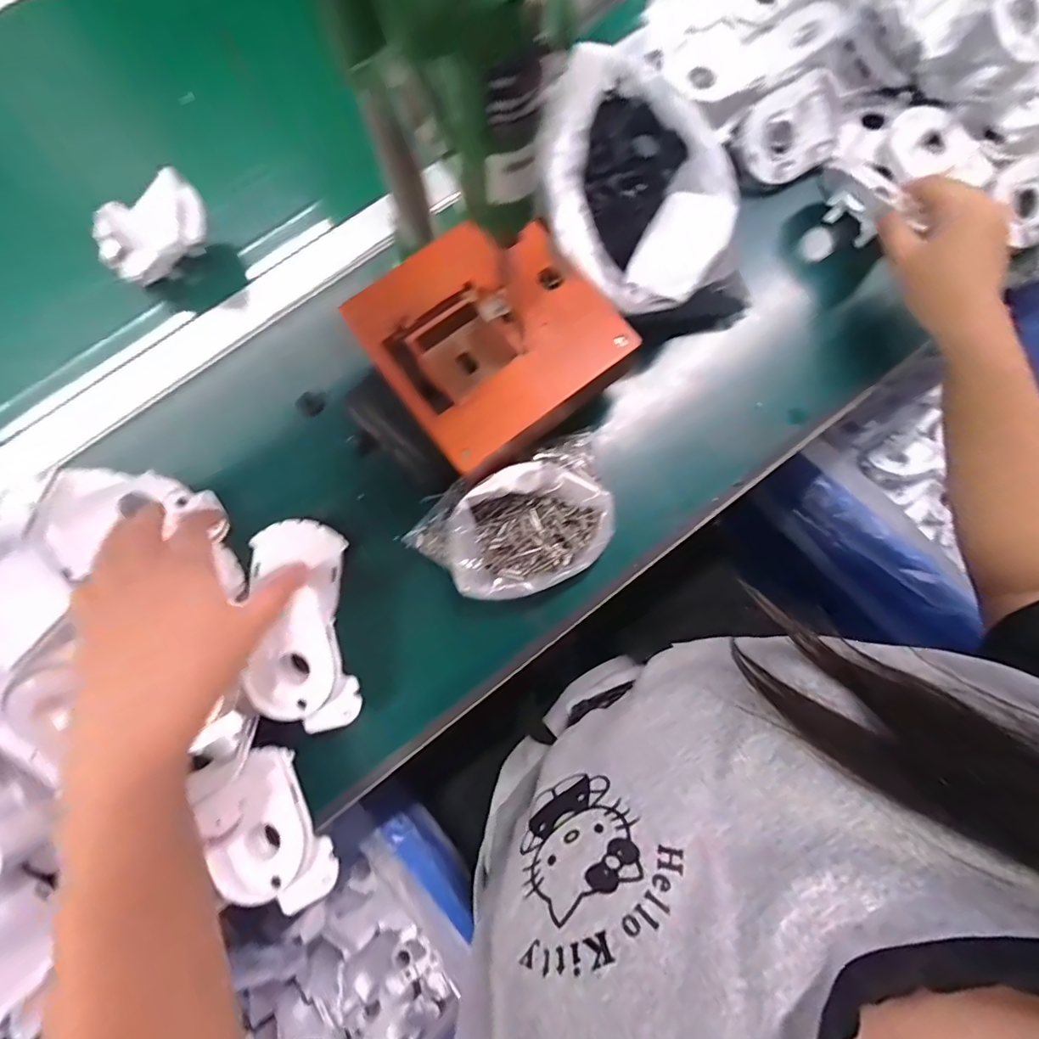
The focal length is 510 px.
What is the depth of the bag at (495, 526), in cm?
37.4
